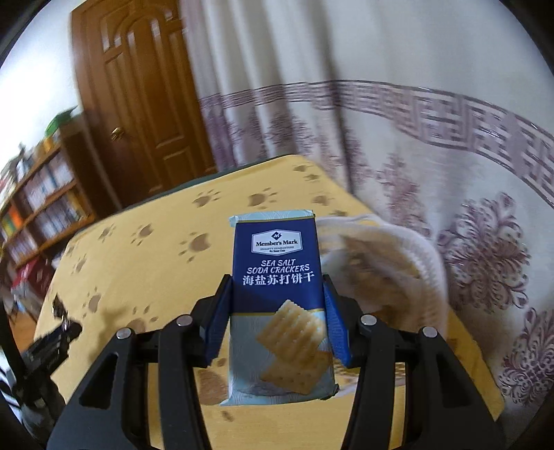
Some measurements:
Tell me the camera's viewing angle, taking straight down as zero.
49°.
